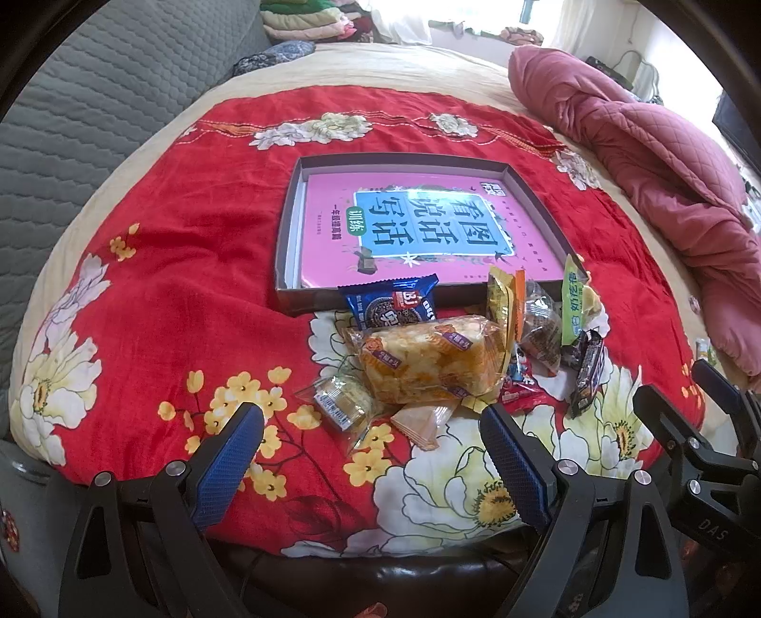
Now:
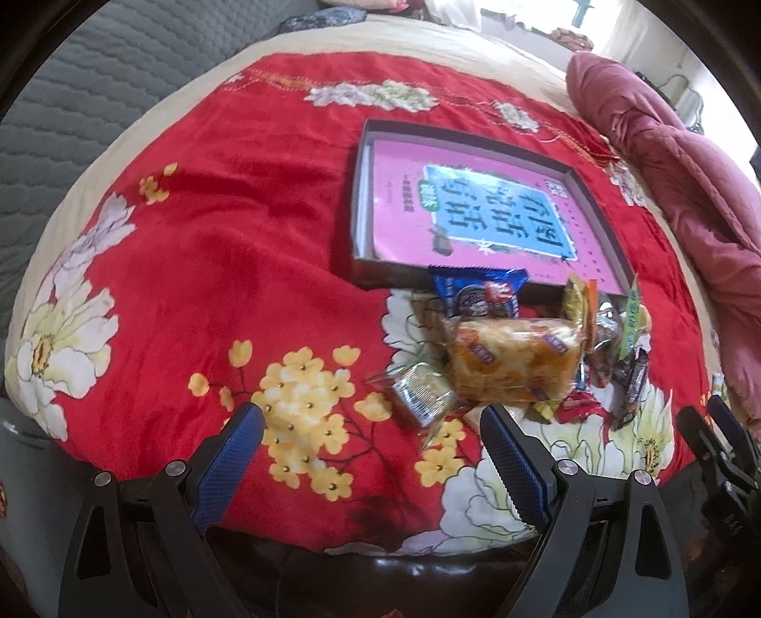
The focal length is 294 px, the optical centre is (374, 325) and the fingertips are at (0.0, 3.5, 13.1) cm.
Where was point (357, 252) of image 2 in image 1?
[282, 285]
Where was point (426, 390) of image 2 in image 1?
[344, 398]
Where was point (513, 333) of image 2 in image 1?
[417, 336]
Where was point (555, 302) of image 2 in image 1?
[483, 299]
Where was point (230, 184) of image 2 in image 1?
[184, 237]
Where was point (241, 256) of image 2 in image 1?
[192, 301]
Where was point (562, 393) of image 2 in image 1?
[484, 387]
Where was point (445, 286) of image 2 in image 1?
[356, 303]
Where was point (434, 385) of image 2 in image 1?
[351, 393]
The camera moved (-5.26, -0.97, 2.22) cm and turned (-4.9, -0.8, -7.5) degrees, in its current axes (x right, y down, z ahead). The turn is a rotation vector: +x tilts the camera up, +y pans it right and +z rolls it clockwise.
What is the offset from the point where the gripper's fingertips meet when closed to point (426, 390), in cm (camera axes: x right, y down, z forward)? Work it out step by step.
Same point in image 1: (344, 398)
Lens distortion: small
Corrected for the turn = (344, 398) rotated by (4.9, 0.8, 7.5) degrees = (341, 368)
Parallax in x = 341 − 426 = -85 px
Pixels from centre = 341 − 374 = -33 px
Depth = (focal length × move right − pixels from centre × move ahead) / parallax = (294 × (-5.26) − (-33) × 2.22) / (-85) = (-1546.44 − (-73.26)) / (-85) = -1473.18 / (-85) = 17.3 cm
Right of the camera = (x − centre x) × depth / focal length = (426 − 374) × 17.3 / 294 = 3.1 cm
Down from the camera = (y − centre y) × depth / focal length = (390 − 325) × 17.3 / 294 = 3.8 cm
From the fingertips = (right, down, depth) − fingertips = (3.1, 3.8, 17.3) − (0.0, 3.5, 13.1) = (3.1, 0.3, 4.2) cm
Is that point where the fingertips would close? no
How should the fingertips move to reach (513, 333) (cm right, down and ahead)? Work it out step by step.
Same point in image 1: (417, 336)
Lens distortion: too large to triangulate
Estimated depth ≈ 15.6 cm
Right of the camera ≈ 8.0 cm
Down from the camera ≈ 0.4 cm
From the fingertips = (right, down, depth) − fingertips = (8.0, 0.4, 15.6) − (0.0, 3.5, 13.1) = (8.0, -3.1, 2.5) cm
Is that point where the fingertips would close? no
